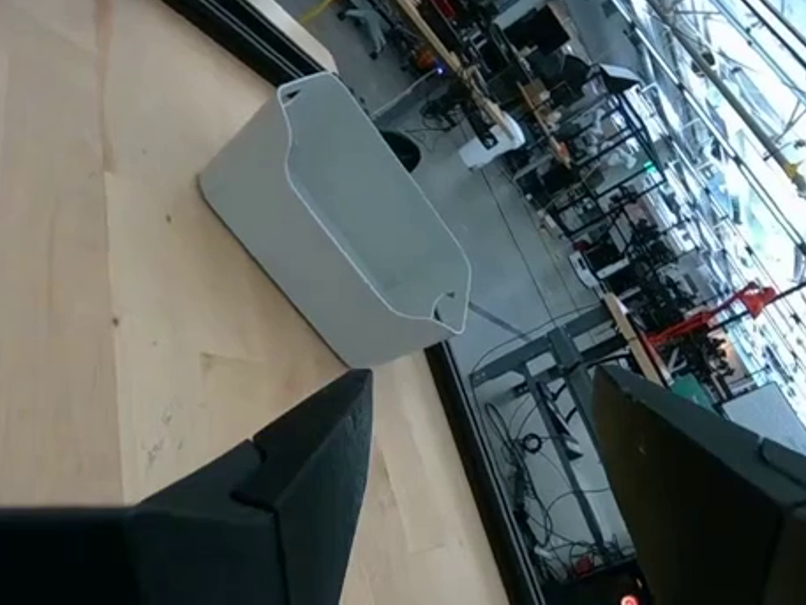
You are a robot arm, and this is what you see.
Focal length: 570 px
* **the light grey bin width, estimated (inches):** 7
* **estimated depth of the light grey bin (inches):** 19
